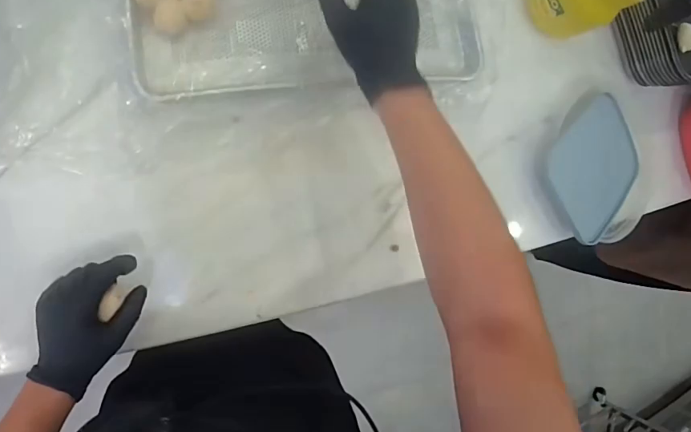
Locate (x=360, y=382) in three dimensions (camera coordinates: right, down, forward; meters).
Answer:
(0.054, 0.476, 1.369)

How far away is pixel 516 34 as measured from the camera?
0.581 meters

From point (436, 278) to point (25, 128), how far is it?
0.445 meters

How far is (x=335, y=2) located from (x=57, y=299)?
0.379 meters

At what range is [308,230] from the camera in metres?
0.548

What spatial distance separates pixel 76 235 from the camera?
1.556ft

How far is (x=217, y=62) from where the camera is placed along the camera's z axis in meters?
0.486

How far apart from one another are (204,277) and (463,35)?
0.422 metres

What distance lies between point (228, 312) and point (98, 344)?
16.1cm

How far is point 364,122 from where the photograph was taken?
0.549m

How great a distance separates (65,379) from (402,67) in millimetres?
428

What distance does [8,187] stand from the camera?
0.442 m

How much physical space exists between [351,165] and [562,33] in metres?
0.376

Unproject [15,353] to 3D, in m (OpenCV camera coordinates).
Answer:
(-0.378, 0.157, 0.460)

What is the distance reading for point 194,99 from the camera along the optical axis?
489 mm

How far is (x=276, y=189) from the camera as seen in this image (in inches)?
21.03

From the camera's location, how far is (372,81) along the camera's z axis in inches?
16.74

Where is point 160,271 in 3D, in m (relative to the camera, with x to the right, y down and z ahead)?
(-0.200, 0.060, 0.505)
